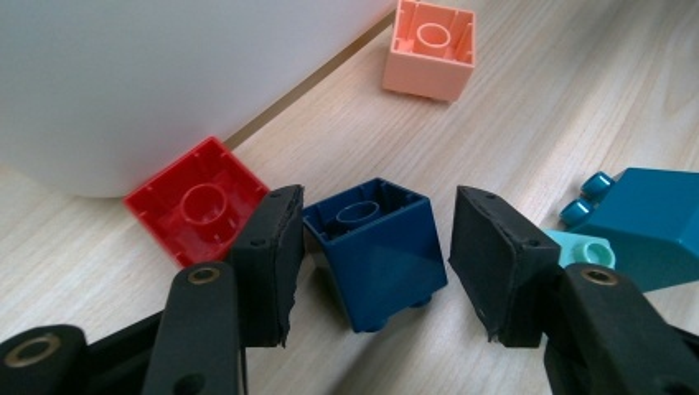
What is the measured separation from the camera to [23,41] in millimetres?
61

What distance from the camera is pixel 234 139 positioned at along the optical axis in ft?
0.447

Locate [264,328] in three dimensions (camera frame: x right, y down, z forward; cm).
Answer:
(-1.7, 2.6, 7.2)

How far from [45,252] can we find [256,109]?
0.081m

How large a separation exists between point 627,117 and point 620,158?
0.024 m

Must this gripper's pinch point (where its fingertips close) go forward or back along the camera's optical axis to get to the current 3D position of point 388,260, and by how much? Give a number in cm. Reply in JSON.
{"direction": "back", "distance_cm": 2.7}

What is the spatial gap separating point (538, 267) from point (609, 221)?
0.067m

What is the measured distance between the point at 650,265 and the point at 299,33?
12.9 centimetres

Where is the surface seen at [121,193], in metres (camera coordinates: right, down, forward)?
(-0.068, -0.001, 0.105)

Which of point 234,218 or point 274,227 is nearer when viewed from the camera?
point 274,227

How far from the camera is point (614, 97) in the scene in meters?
0.160

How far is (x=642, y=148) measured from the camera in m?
0.149

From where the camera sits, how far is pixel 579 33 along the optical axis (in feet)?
0.585

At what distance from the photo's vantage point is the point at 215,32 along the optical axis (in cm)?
8.8

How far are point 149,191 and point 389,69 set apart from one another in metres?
0.094

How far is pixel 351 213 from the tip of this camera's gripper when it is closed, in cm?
1.5

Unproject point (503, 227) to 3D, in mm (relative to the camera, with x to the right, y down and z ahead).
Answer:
(30, 6, 71)

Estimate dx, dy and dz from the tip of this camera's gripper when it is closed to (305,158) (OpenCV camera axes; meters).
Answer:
(-0.026, -0.022, 0.021)

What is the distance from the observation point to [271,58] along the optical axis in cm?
11.2

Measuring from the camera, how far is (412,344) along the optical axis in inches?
4.28

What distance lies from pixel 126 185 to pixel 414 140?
0.329 feet

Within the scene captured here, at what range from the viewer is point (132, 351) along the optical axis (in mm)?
60

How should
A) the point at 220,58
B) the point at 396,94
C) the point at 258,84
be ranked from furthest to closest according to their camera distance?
1. the point at 396,94
2. the point at 258,84
3. the point at 220,58

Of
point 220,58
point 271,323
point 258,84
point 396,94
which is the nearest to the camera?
point 271,323

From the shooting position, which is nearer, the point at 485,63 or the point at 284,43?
the point at 284,43

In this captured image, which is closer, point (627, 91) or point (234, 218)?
point (234, 218)

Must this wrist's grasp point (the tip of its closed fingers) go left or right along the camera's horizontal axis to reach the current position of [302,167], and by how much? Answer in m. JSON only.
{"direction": "left", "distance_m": 0.027}
